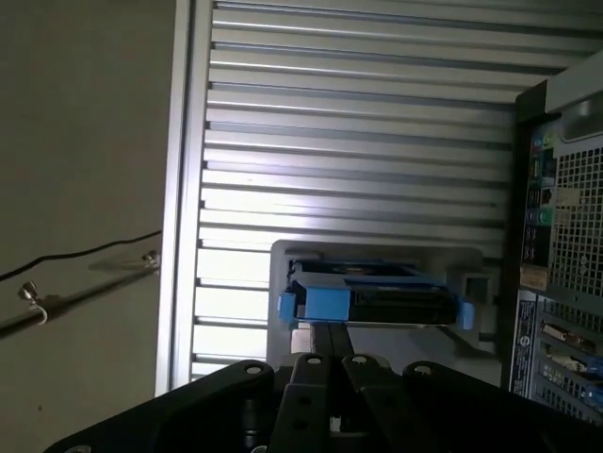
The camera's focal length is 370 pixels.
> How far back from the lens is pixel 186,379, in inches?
15.1 in
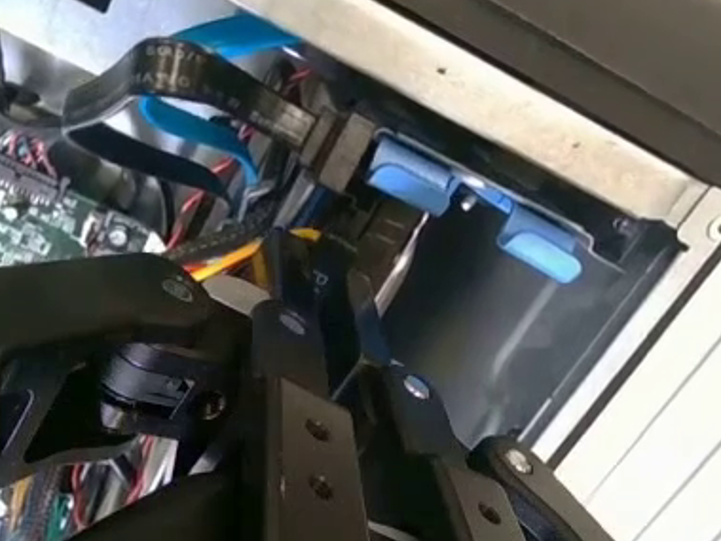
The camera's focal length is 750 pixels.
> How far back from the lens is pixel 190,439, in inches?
4.2 in
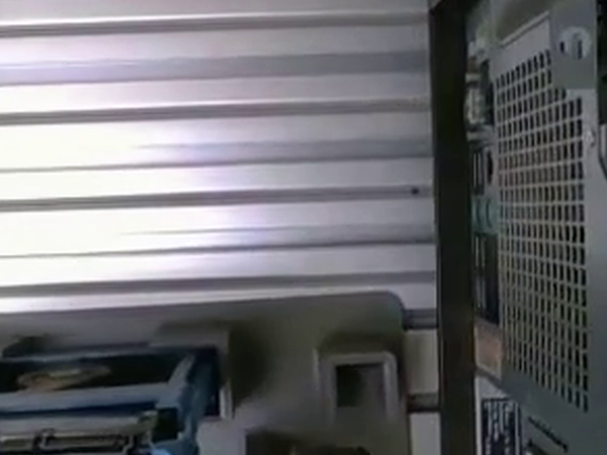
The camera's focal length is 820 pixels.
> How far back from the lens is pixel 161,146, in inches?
14.8 in
